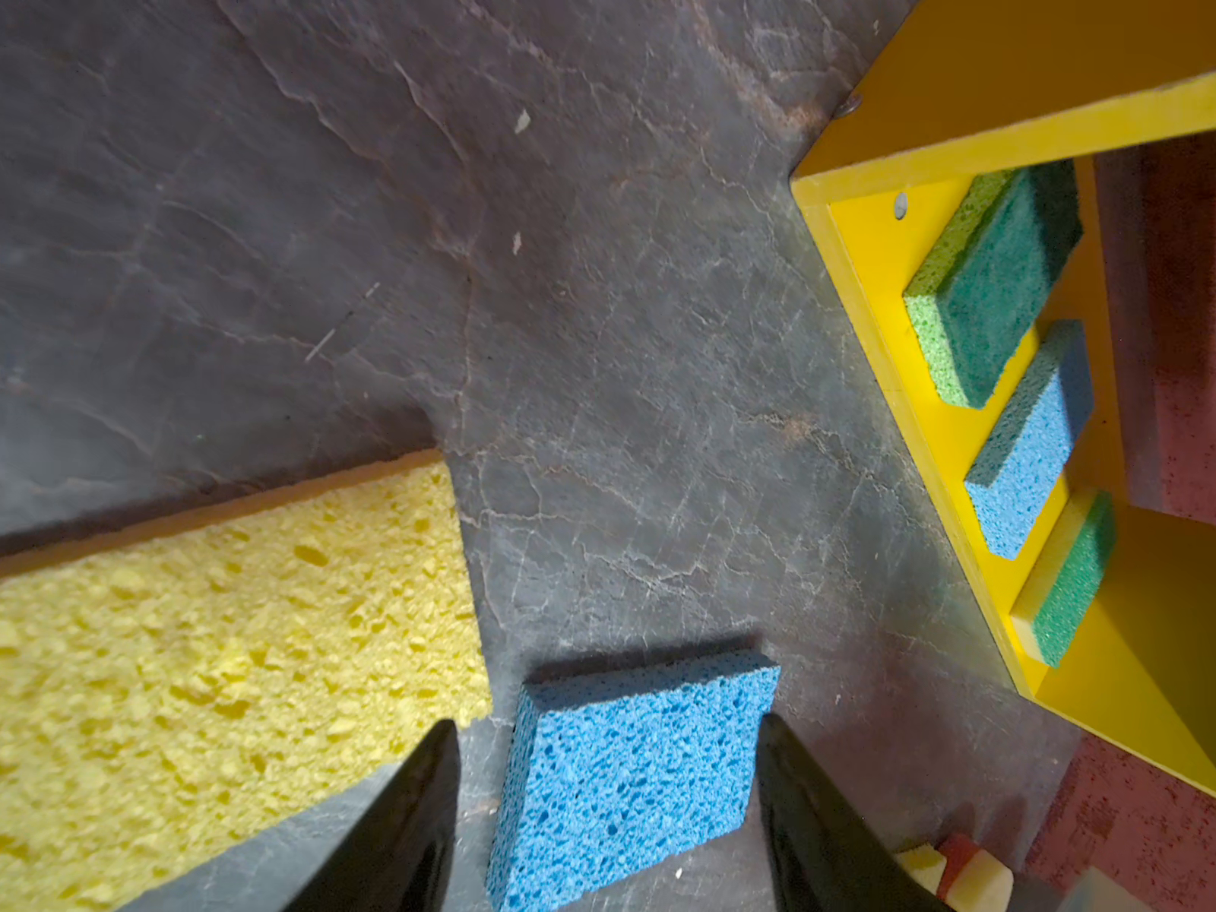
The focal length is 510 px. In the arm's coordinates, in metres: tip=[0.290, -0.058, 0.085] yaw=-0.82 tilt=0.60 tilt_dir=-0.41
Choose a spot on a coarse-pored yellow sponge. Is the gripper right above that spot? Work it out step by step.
Coarse-pored yellow sponge: pixel (134, 698)
Spot straight below the gripper: (467, 575)
Offset right in the picture ≈ -0.076 m
Offset up in the picture ≈ 0.000 m
Picture right, in the arm's axes = (cos(yaw), sin(yaw)) = (cos(-0.82), sin(-0.82)) = (0.682, -0.731)
Picture up, in the arm's axes = (-sin(yaw), cos(yaw)) = (0.731, 0.682)
Move = offset right × picture right + offset up × picture up = -0.076 × (0.682, -0.731) + 0.000 × (0.731, 0.682) = (-0.052, 0.056) m
Target = tip + move = (0.290, -0.058) + (-0.052, 0.056) = (0.238, -0.002) m
Length of the move = √((-0.052)² + 0.056²) = 0.076 m
Lined up (within 0.02 m)? 0.076 ≥ 0.02, so no
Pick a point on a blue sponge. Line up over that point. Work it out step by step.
Blue sponge: pixel (631, 764)
Spot straight below the gripper: (467, 575)
Offset right in the picture ≈ 0.053 m
Offset up in the picture ≈ -0.081 m
Picture right, in the arm's axes = (cos(yaw), sin(yaw)) = (cos(-0.82), sin(-0.82)) = (0.682, -0.731)
Picture up, in the arm's axes = (-sin(yaw), cos(yaw)) = (0.731, 0.682)
Move = offset right × picture right + offset up × picture up = 0.053 × (0.682, -0.731) + (-0.081) × (0.731, 0.682) = (-0.023, -0.094) m
Target = tip + move = (0.290, -0.058) + (-0.023, -0.094) = (0.267, -0.152) m
Length of the move = √((-0.023)² + (-0.094)²) = 0.097 m
Already lined up (within 0.02 m)? 0.097 ≥ 0.02, so no
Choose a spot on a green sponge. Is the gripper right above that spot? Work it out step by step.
Green sponge: pixel (975, 296)
Spot straight below the gripper: (467, 575)
Offset right in the picture ≈ 0.216 m
Offset up in the picture ≈ 0.082 m
Picture right, in the arm's axes = (cos(yaw), sin(yaw)) = (cos(-0.82), sin(-0.82)) = (0.682, -0.731)
Picture up, in the arm's axes = (-sin(yaw), cos(yaw)) = (0.731, 0.682)
Move = offset right × picture right + offset up × picture up = 0.216 × (0.682, -0.731) + 0.082 × (0.731, 0.682) = (0.207, -0.102) m
Target = tip + move = (0.290, -0.058) + (0.207, -0.102) = (0.497, -0.160) m
Length of the move = √(0.207² + (-0.102)²) = 0.231 m
Lined up (within 0.02 m)? 0.231 ≥ 0.02, so no
